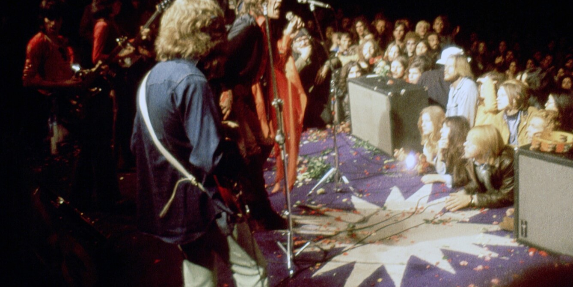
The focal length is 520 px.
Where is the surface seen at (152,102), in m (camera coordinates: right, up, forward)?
(-0.56, 0.17, 2.16)

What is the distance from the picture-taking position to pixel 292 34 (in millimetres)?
4158

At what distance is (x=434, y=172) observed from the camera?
5588 millimetres

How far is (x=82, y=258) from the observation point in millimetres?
3093

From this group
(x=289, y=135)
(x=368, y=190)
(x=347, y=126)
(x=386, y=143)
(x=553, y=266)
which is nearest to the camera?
(x=553, y=266)

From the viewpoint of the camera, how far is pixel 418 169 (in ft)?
18.3

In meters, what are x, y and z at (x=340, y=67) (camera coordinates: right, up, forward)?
(0.81, 1.14, 7.69)

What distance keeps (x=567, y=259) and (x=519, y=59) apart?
5957mm

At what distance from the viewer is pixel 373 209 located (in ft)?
15.7

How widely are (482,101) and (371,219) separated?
1.83 metres

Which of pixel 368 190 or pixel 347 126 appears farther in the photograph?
pixel 347 126

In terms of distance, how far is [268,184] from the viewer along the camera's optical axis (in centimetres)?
560

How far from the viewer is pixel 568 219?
11.4 ft

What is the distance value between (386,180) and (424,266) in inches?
75.4

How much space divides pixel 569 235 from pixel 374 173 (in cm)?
245

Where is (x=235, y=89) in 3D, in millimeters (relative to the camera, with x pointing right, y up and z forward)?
(-376, 397, 3762)

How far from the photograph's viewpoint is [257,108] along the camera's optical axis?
428 centimetres

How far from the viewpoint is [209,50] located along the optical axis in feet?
7.58

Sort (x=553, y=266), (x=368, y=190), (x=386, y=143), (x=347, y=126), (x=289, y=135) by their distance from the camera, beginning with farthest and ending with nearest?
(x=347, y=126)
(x=386, y=143)
(x=368, y=190)
(x=289, y=135)
(x=553, y=266)

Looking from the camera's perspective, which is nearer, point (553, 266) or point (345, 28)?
point (553, 266)

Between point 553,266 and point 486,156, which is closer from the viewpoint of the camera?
point 553,266

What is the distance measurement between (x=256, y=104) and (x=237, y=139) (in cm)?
100

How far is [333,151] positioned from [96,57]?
3.20m
